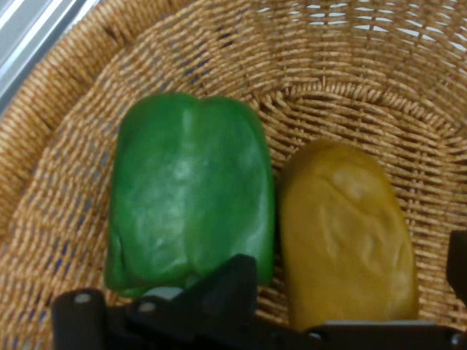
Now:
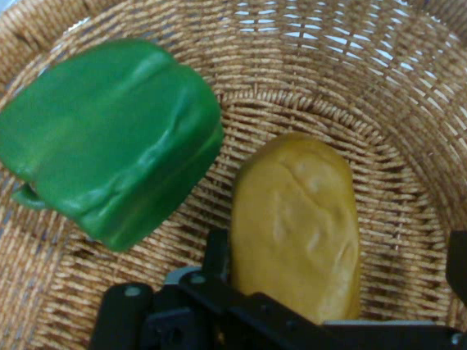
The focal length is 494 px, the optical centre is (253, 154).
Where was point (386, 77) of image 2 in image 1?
[459, 69]
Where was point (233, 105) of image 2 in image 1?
[301, 97]
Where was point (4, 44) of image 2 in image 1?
[94, 38]
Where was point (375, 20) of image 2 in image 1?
[451, 13]
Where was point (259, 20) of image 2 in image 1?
[330, 14]
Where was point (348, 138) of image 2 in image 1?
[419, 130]
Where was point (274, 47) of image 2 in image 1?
[343, 40]
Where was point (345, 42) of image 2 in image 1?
[417, 34]
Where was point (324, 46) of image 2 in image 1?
[395, 38]
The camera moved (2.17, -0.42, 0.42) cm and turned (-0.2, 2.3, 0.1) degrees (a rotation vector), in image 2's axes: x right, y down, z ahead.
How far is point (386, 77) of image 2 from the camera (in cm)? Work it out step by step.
Match in image 1: (459, 69)
Lens distortion: small
Corrected for the turn = (459, 69) rotated by (0.2, -2.3, -0.1) degrees = (436, 68)
Shift in x = 436 − 386 = 50 px
Pixels from centre = 436 − 253 = 183 px
Depth = (focal length × move right − pixels from centre × move ahead) / shift = (494 × 2.17 − 183 × 0.42) / 50 = (1071.98 − 76.86) / 50 = 995.12 / 50 = 19.9 cm
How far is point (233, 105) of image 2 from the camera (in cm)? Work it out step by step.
Match in image 1: (301, 97)
Lens distortion: small
Corrected for the turn = (301, 97) rotated by (0.2, -2.3, -0.1) degrees = (281, 95)
Shift in x = 281 − 233 = 48 px
Pixels from centre = 281 − 253 = 28 px
Depth = (focal length × move right − pixels from centre × move ahead) / shift = (494 × 2.17 − 28 × 0.42) / 48 = (1071.98 − 11.76) / 48 = 1060.22 / 48 = 22.1 cm
